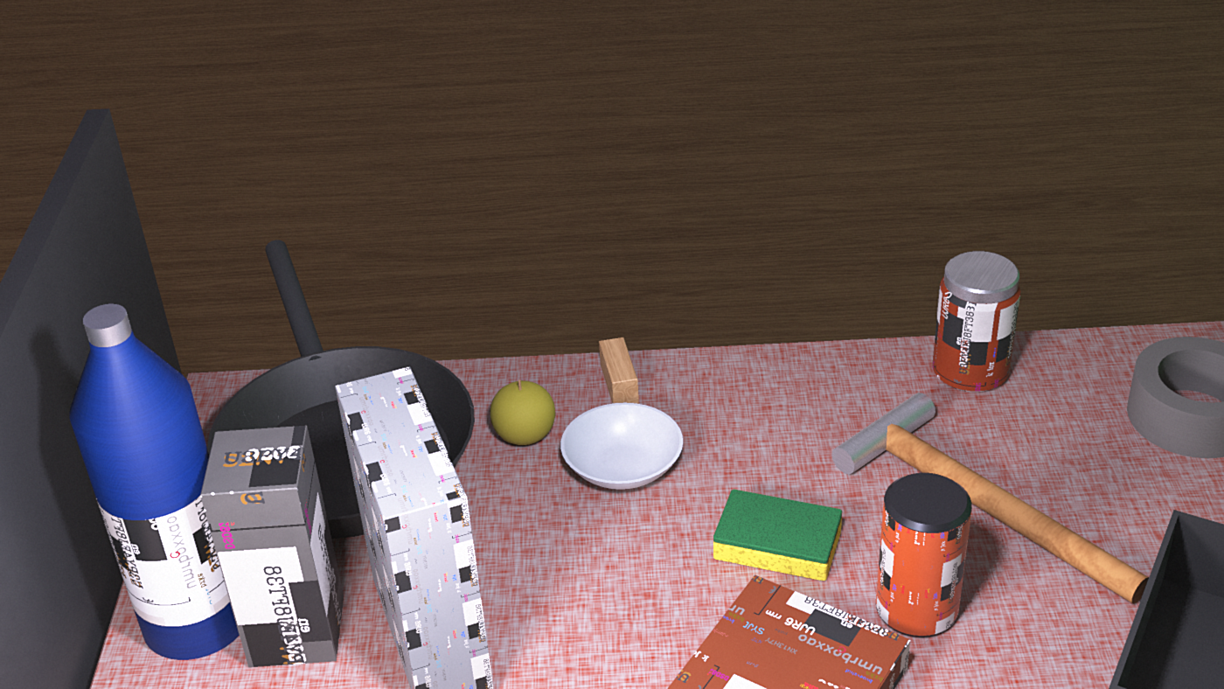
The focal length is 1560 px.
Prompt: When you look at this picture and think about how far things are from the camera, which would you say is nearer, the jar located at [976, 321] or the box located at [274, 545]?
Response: the box

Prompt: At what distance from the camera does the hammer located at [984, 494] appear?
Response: 133 cm

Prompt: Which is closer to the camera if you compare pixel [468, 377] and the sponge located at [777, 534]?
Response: the sponge located at [777, 534]

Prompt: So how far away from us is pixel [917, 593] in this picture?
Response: 121 cm

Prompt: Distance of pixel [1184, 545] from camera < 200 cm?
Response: yes

